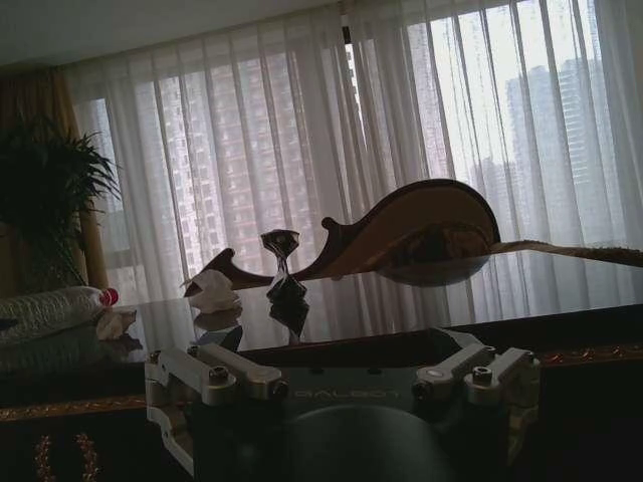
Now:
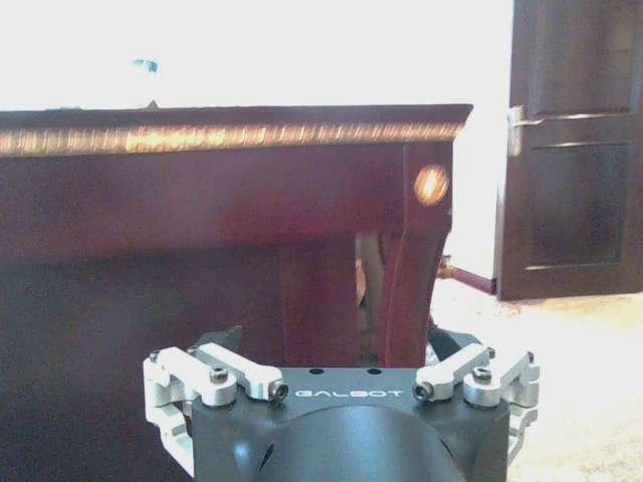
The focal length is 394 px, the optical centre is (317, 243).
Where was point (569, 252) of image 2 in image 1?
out of view
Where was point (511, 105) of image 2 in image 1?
out of view
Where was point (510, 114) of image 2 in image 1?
out of view
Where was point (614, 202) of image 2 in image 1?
out of view
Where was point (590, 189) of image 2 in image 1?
out of view
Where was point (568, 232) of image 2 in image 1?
out of view
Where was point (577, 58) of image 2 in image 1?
out of view
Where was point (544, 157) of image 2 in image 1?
out of view
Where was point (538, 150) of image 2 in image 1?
out of view
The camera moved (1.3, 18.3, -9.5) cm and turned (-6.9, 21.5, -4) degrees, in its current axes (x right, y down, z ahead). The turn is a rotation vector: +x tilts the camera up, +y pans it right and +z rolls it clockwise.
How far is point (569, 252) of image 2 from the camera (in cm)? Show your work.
In image 1: out of view, so can't triangulate
Depth by eye ≈ 197.8 cm
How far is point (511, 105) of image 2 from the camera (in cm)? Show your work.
In image 1: out of view, so can't triangulate
Depth by eye ≈ 185.5 cm
